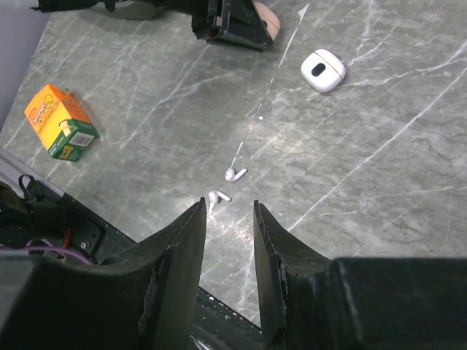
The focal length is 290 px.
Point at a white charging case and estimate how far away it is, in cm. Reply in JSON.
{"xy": [323, 71], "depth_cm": 36.1}
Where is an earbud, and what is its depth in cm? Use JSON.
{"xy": [230, 176], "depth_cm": 40.0}
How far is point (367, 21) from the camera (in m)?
0.373
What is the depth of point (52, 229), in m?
0.464
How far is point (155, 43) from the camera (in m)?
0.484
